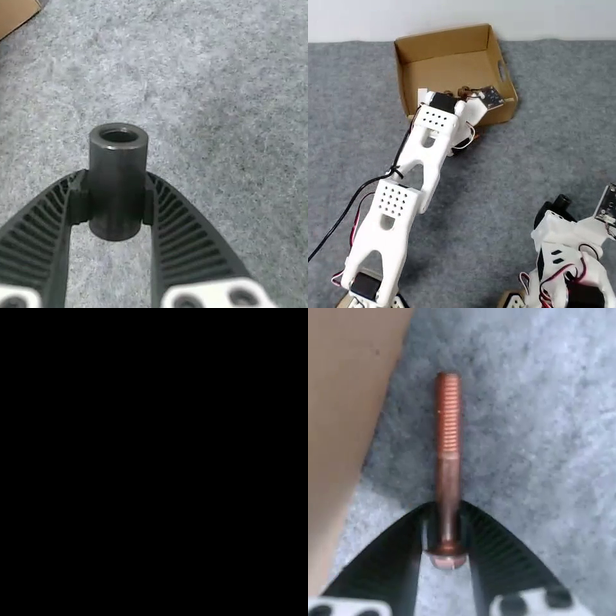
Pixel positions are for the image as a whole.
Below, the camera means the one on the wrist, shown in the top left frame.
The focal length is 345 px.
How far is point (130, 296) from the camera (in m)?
0.207
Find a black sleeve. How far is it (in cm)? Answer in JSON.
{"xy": [117, 170], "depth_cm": 11.8}
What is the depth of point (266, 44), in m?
0.242
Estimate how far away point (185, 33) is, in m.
0.262
